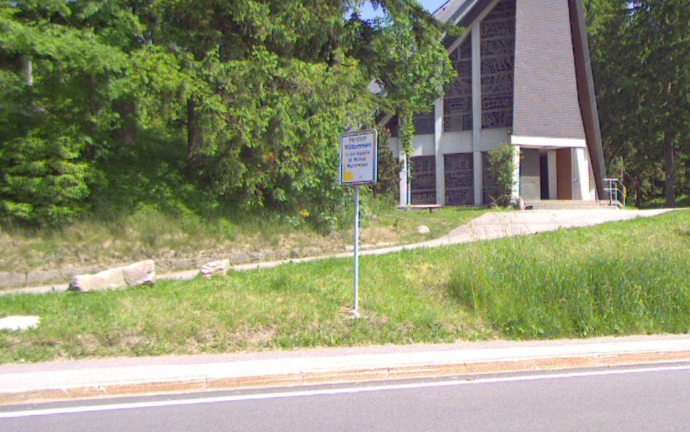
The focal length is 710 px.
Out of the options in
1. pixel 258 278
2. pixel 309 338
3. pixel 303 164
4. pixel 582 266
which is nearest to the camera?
pixel 309 338

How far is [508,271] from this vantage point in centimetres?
1254

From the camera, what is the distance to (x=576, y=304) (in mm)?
11903

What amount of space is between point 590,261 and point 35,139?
1141 centimetres

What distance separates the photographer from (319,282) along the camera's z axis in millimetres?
11800

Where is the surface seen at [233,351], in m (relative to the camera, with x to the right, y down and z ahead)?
(-1.42, 1.68, 9.39)

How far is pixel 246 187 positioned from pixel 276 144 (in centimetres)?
166

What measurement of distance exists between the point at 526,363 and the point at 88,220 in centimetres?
1038

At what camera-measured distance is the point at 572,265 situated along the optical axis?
12221 millimetres

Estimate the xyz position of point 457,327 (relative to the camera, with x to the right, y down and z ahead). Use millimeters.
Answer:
(1783, 1685, 11081)

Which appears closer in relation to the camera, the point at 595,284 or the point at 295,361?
the point at 295,361

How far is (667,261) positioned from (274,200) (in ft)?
31.9

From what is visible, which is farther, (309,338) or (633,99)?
(633,99)

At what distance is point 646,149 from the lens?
155 feet

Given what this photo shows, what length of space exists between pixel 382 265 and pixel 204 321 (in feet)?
14.1

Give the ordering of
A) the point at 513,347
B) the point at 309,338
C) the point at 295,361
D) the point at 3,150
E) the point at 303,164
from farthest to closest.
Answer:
the point at 303,164 > the point at 3,150 > the point at 309,338 > the point at 513,347 > the point at 295,361

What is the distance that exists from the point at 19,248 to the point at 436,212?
15506 mm

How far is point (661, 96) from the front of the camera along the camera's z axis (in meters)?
47.5

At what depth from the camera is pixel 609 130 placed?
5137 centimetres

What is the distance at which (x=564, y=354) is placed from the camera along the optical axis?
29.1 feet

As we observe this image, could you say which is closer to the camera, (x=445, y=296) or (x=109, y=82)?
(x=445, y=296)

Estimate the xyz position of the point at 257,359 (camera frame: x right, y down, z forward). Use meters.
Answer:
(-0.97, 1.56, 8.17)

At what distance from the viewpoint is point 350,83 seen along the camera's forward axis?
69.6ft
